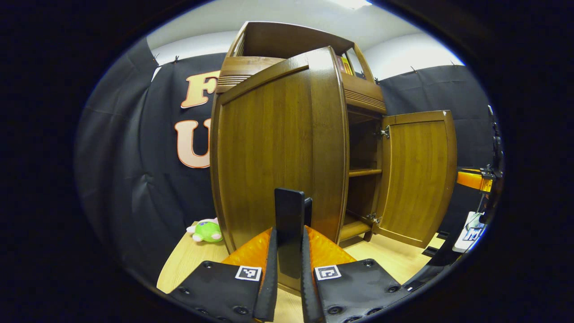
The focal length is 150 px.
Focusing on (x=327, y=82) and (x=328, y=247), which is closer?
(x=328, y=247)

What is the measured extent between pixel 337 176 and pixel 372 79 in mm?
606

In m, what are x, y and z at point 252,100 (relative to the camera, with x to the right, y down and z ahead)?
(-0.056, -0.115, 0.207)

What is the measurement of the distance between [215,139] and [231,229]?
24.0cm

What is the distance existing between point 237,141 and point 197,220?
2.967 ft

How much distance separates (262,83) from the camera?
7.41 inches

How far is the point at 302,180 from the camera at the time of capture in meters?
0.157

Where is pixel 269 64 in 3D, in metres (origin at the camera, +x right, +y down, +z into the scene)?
(-0.047, -0.308, 0.303)

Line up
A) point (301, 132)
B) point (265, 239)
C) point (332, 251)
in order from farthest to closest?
point (301, 132) > point (265, 239) > point (332, 251)

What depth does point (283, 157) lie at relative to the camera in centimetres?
17.2

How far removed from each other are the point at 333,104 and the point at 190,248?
74.3 centimetres

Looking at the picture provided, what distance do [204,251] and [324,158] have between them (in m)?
0.655

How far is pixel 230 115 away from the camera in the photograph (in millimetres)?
253

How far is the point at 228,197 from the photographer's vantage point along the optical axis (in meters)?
0.282

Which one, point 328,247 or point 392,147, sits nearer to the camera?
point 328,247

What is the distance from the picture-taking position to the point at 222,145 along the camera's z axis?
281 mm

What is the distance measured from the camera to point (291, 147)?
165 millimetres

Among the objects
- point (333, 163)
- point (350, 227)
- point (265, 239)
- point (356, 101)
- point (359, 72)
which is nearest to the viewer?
point (265, 239)

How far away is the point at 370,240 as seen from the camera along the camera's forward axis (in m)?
0.490

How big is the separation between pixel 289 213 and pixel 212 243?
2.132ft

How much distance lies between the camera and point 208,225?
0.521 meters

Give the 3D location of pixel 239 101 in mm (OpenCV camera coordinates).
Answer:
(-87, -129, 231)

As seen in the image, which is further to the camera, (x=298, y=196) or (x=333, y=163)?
(x=333, y=163)
